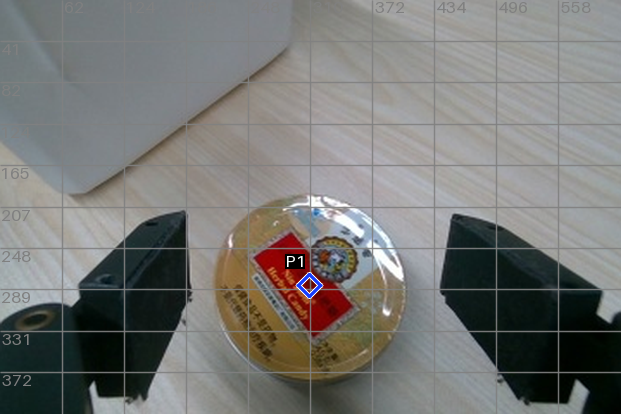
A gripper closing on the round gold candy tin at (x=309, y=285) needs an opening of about 2.6 inches.
